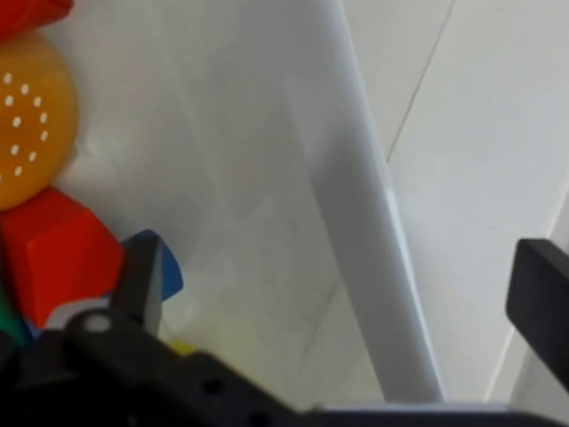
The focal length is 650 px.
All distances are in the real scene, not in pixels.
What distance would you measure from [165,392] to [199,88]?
8.52 inches

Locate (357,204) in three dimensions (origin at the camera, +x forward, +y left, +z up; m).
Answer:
(0.383, -0.041, 0.005)

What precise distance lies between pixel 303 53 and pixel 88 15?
0.121 metres

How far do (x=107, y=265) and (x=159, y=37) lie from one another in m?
0.103

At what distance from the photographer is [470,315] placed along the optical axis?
0.333 meters

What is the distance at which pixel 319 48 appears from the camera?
0.339 m

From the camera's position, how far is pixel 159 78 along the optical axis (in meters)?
0.274

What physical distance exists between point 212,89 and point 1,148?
0.112 meters

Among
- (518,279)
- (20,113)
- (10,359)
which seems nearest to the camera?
(10,359)

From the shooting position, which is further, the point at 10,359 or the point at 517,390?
the point at 517,390

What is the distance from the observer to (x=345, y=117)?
36.3 cm

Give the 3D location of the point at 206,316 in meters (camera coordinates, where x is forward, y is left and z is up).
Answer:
(0.322, 0.039, -0.050)

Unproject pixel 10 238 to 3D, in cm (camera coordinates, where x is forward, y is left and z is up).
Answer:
(21.8, 9.5, -0.9)

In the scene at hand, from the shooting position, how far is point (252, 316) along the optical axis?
1.127 feet

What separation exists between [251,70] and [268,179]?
0.056 meters

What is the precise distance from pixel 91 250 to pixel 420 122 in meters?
0.239

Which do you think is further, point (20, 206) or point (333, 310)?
point (333, 310)

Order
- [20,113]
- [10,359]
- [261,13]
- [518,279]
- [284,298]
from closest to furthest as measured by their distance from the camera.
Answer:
[10,359] < [518,279] < [20,113] < [261,13] < [284,298]

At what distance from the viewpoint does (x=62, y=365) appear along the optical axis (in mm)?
110

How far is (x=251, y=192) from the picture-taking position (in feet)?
1.067

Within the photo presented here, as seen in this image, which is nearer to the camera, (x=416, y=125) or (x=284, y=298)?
(x=284, y=298)

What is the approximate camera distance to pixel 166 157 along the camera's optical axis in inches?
11.21

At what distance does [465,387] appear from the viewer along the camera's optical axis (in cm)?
32.2
